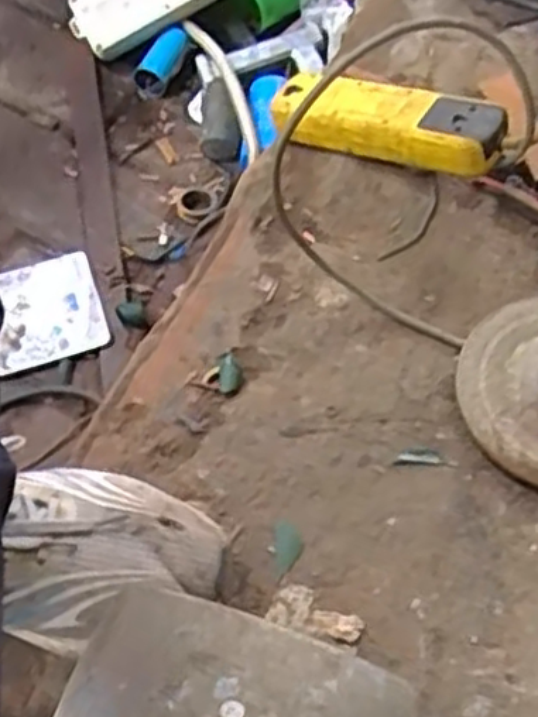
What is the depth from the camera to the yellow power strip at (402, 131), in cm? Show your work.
Edges: (271, 104), (501, 144)
True span across the view: about 18.4 cm
Apparent span = sqrt((501 - 271)^2 + (144 - 104)^2) = 233 px
Focal length: about 910 px
Distance = focal length * true span / apparent span = 910 * 18.4 / 233 = 71.9 cm
